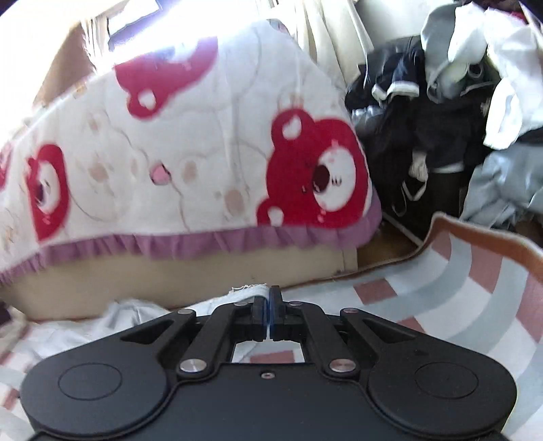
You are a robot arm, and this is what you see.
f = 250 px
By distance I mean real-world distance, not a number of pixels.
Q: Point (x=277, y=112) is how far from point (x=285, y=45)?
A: The real-world distance between point (x=285, y=45) and point (x=277, y=112) is approximately 14.0 centimetres.
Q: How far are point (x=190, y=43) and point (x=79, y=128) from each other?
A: The segment joining point (x=190, y=43) and point (x=79, y=128) has a length of 29.0 centimetres.
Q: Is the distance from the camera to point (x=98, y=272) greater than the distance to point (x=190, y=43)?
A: yes
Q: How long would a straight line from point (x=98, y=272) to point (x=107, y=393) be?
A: The direct distance between point (x=98, y=272) and point (x=107, y=393) works out to 58.5 centimetres.
